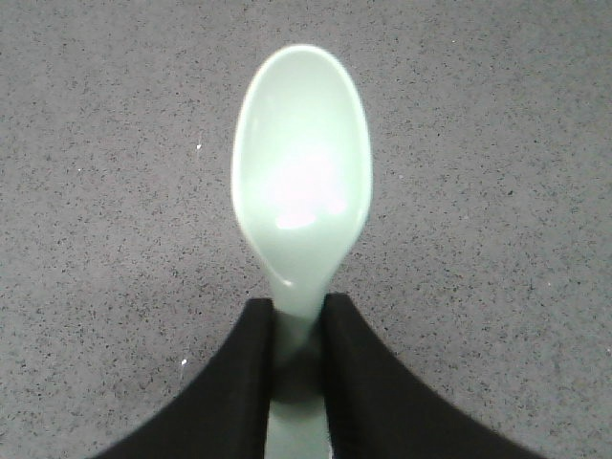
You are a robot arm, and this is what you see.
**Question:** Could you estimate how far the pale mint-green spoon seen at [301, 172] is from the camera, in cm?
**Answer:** Close to 13.2 centimetres.

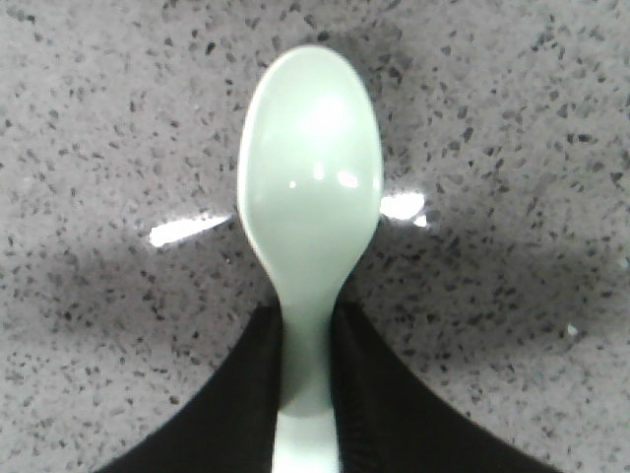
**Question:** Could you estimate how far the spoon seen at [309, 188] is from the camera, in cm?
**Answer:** Close to 10.9 centimetres.

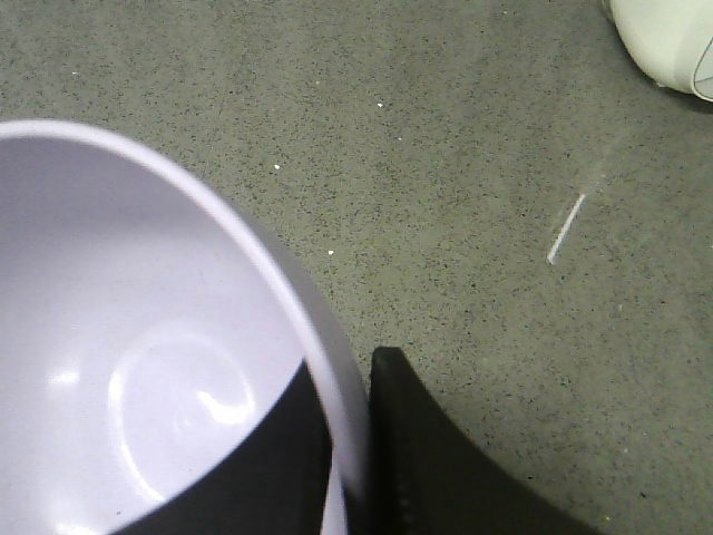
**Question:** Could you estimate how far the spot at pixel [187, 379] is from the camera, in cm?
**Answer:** Close to 16.2 centimetres.

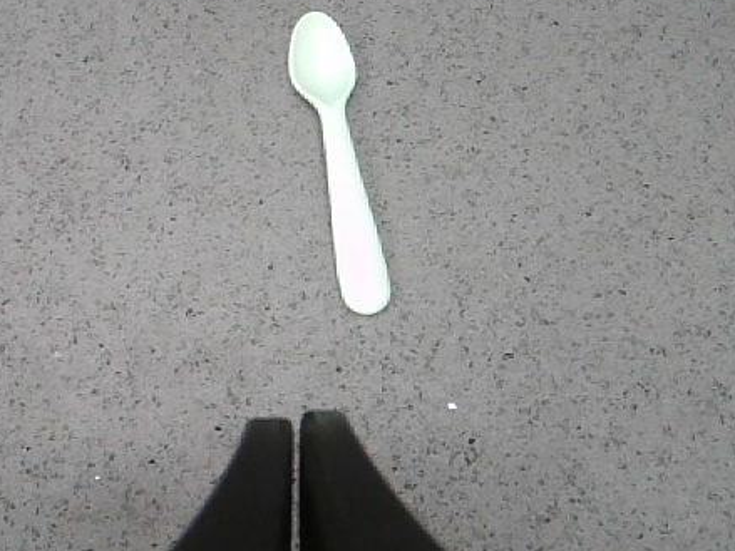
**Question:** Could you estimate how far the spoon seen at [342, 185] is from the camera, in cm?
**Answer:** Close to 37.0 centimetres.

